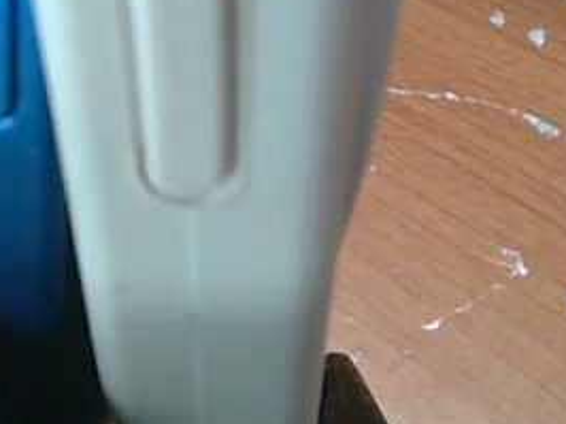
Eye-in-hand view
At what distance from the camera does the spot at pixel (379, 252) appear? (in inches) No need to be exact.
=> Approximately 10 in.
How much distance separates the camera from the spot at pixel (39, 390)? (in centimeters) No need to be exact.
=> The depth is 7 cm.
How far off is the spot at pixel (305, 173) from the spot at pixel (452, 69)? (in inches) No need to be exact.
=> Around 8 in, point to point.
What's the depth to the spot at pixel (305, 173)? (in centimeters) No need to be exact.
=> That's 5 cm.
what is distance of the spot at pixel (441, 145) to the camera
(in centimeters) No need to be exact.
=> Depth: 24 cm.
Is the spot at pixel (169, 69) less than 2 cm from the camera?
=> No
